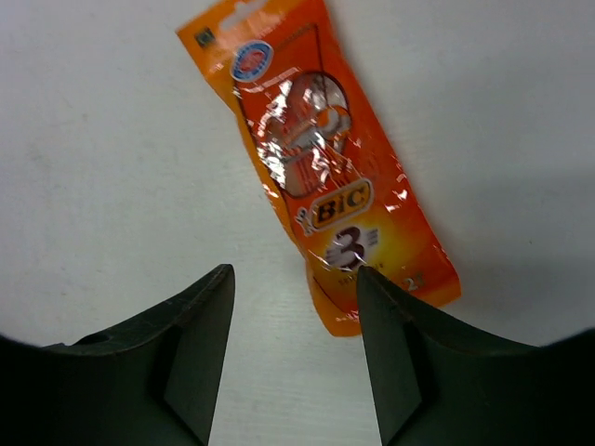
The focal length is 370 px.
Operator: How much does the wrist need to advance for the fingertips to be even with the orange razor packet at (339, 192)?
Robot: 4.3 cm.
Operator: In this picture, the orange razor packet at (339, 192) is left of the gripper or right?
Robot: Right.
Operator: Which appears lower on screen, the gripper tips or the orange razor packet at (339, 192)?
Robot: The gripper tips.
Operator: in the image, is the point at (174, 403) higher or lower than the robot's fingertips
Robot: Lower.
